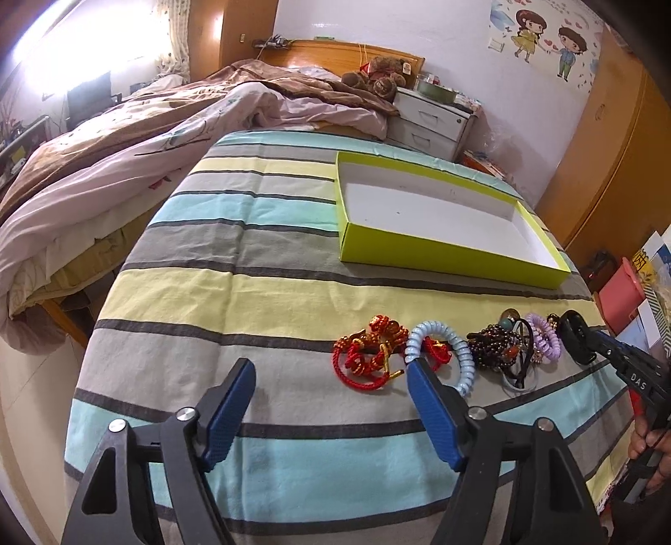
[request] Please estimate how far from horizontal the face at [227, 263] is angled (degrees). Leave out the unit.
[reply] 0
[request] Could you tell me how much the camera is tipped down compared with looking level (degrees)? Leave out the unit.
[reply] 45
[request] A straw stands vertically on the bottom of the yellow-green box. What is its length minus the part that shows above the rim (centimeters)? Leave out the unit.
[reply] 3.0
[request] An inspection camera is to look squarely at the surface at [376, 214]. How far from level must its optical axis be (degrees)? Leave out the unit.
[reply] 87
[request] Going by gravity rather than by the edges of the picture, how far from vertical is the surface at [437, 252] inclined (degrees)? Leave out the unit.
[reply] 4
